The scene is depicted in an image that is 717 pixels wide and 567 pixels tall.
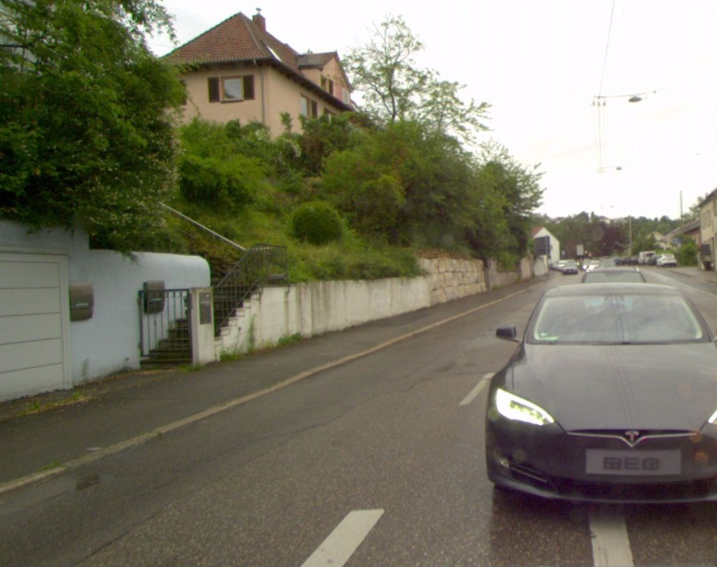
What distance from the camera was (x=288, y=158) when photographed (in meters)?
29.1

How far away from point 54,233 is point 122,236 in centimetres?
111

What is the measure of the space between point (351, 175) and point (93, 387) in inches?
507

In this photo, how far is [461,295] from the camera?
29.5m

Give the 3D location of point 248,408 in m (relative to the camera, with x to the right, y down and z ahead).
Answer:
(-1.37, 1.76, 9.15)

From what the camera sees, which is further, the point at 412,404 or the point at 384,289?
the point at 384,289

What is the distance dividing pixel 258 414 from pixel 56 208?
179 inches

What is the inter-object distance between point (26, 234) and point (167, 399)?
321cm

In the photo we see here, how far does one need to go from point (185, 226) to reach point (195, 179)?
4.14ft

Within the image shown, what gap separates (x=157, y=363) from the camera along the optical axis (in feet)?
40.7

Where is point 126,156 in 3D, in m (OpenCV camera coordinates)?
(-3.39, -2.04, 10.96)

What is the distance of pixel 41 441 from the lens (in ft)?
26.7

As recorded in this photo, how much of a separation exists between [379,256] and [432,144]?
1130 centimetres

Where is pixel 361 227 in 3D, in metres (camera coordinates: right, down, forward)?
(0.37, -1.97, 21.69)

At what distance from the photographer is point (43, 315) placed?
10.8 m

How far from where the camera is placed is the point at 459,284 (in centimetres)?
2983

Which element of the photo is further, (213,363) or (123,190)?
(213,363)

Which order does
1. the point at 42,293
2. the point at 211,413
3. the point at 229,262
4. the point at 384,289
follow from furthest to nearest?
the point at 384,289
the point at 229,262
the point at 42,293
the point at 211,413

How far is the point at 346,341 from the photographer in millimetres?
15824

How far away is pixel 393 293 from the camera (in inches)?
822

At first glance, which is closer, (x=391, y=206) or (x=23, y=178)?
(x=23, y=178)

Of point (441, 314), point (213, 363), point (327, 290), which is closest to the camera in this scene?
point (213, 363)

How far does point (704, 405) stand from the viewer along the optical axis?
10.6 feet
